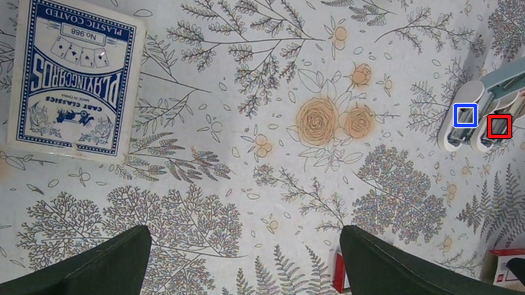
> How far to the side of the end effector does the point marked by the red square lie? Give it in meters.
right by 0.247 meters
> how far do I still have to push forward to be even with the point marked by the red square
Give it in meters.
0.172 meters
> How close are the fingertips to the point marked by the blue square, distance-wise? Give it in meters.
0.272 meters
